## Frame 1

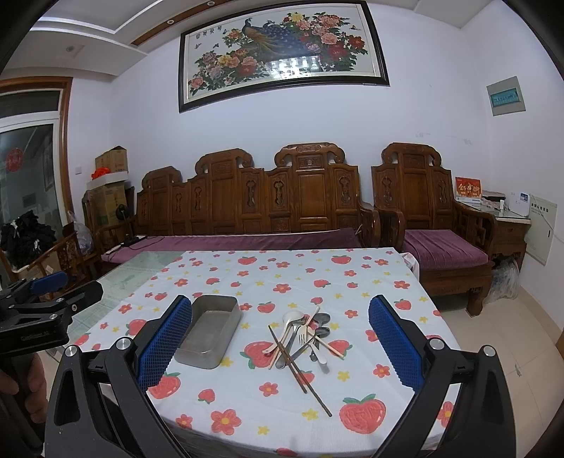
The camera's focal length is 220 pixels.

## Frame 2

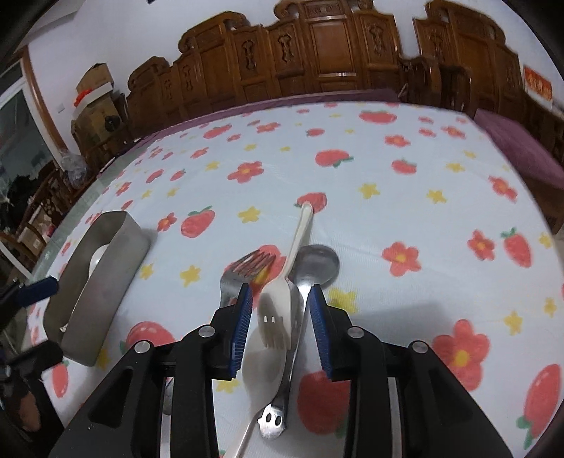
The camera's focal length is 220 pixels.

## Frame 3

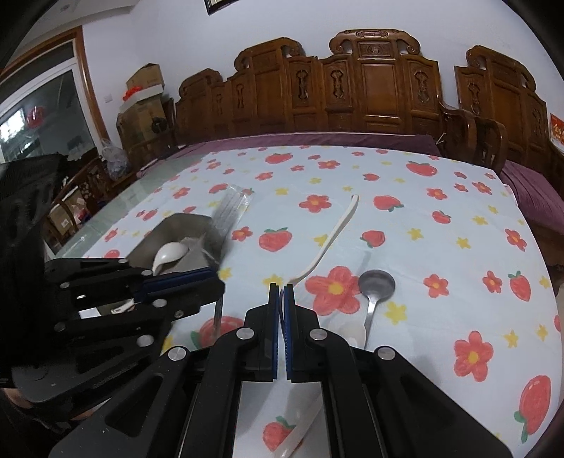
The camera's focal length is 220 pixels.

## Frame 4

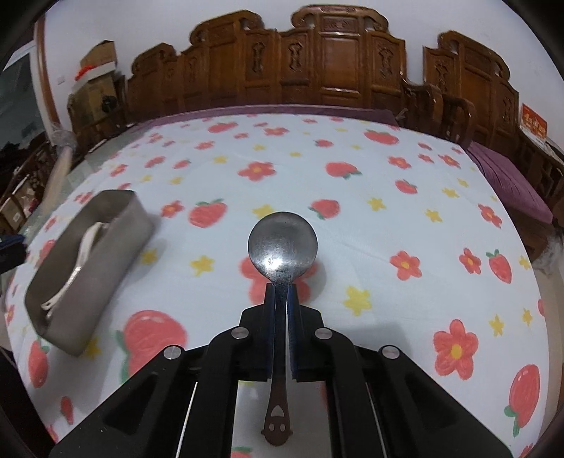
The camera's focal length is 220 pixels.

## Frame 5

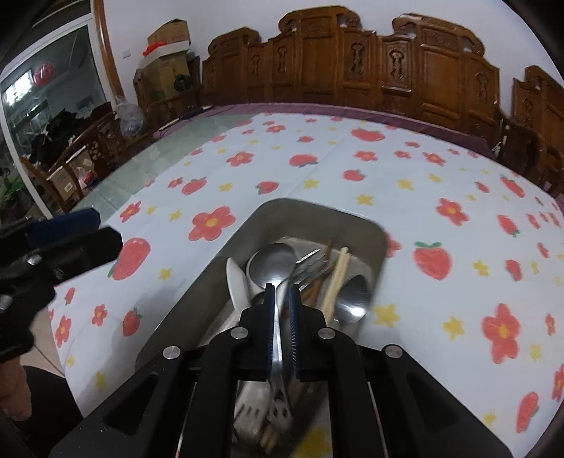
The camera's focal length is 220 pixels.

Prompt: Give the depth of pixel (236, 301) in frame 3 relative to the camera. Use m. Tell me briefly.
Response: 0.25 meters.

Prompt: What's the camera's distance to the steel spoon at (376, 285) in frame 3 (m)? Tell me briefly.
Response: Roughly 0.22 meters from the viewpoint.

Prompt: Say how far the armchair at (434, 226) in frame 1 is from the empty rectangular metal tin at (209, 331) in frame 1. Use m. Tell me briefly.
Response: Approximately 1.61 meters.

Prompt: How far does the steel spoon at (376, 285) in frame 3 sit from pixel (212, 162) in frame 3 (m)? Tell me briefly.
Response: Estimated: 0.68 meters.

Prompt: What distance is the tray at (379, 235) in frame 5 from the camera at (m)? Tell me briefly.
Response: Maybe 0.17 meters.

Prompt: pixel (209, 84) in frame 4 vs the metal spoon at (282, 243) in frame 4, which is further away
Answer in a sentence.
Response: My answer is pixel (209, 84) in frame 4.

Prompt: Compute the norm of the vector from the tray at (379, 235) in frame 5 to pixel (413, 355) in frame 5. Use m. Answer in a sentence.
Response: It comes to 0.11 meters.

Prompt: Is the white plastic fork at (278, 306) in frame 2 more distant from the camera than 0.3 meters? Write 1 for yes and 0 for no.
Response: 0

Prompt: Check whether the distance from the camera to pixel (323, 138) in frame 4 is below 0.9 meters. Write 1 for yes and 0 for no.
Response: 1

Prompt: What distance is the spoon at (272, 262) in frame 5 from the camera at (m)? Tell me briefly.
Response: Depth: 0.19 meters.

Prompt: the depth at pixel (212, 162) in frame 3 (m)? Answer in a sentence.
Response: I'd say 0.71 meters.

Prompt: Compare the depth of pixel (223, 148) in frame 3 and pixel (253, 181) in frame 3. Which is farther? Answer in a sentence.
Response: It's pixel (223, 148) in frame 3.

